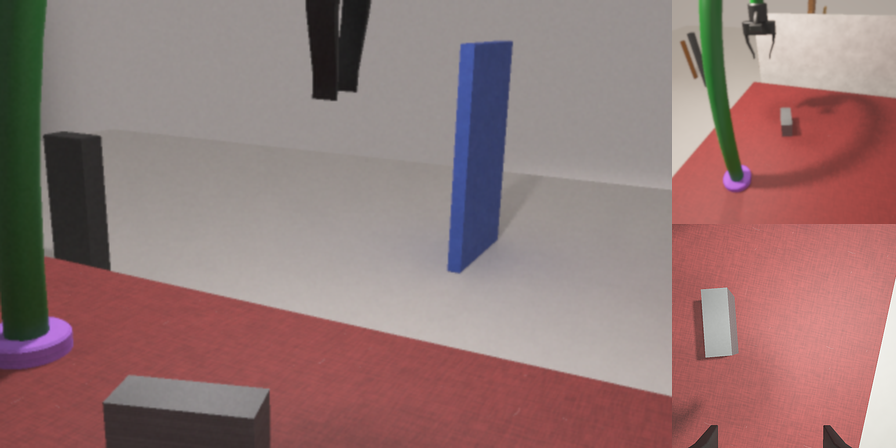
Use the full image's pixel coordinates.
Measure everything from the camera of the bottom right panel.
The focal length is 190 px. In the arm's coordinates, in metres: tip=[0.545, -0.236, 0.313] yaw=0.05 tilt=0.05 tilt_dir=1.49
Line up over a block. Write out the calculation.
Block: at (719, 322)
Where the gripper would land: (770, 369)
Error right in the picture: about -0.087 m
Error up in the picture: about 0.087 m
Picture right, in the arm's axes = (cos(yaw), sin(yaw)) = (cos(0.05), sin(0.05)) = (0.999, 0.050)
Picture up, in the arm's axes = (-sin(yaw), cos(yaw)) = (-0.050, 0.999)
Move = error right * picture right + error up * picture up = -0.087 * (0.999, 0.050) + 0.087 * (-0.050, 0.999) = (-0.091, 0.083) m
Target = tip + move = (0.545, -0.236) + (-0.091, 0.083) = (0.454, -0.153) m
Length of the move = sqrt((-0.091)^2 + 0.083^2) = 0.123 m
Already lined up (within 0.02 m)? 0.123 >= 0.02, so no
